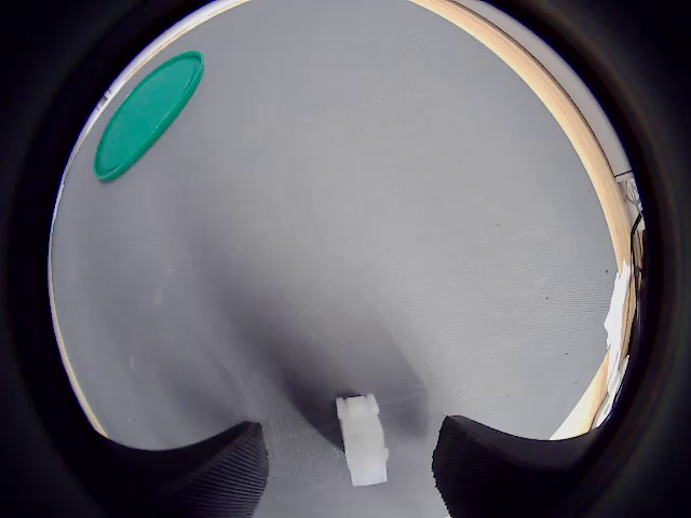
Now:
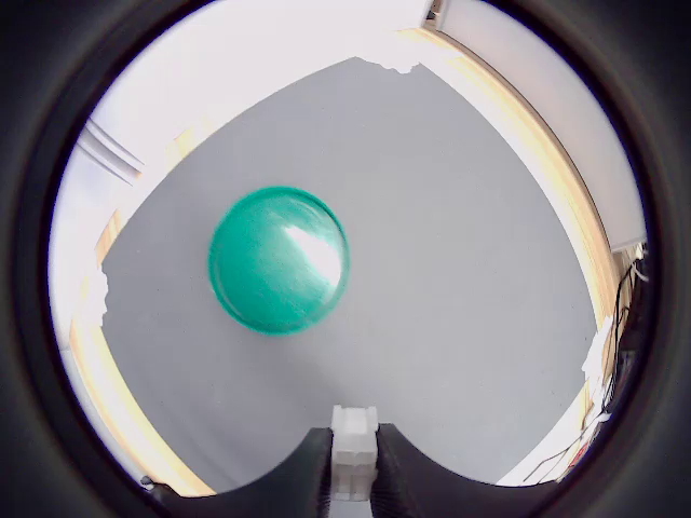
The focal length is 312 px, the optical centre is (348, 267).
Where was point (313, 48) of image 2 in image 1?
out of view
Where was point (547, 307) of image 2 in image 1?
[537, 175]
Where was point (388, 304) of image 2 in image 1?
[220, 119]
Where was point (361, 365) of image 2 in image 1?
[165, 209]
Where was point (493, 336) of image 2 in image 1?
[422, 181]
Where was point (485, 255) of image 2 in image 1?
[396, 69]
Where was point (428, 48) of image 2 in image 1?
out of view
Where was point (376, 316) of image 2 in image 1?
[200, 136]
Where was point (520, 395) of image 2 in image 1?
[505, 344]
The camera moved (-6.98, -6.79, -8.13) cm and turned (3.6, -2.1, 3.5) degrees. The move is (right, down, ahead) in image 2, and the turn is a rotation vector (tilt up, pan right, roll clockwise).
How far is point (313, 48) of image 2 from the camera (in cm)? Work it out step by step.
Match in image 1: out of view, so can't triangulate
Estimated depth ≈ 19.4 cm
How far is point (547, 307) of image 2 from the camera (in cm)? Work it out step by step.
Match in image 1: (537, 175)
Lens distortion: too large to triangulate
Estimated depth ≈ 17.7 cm
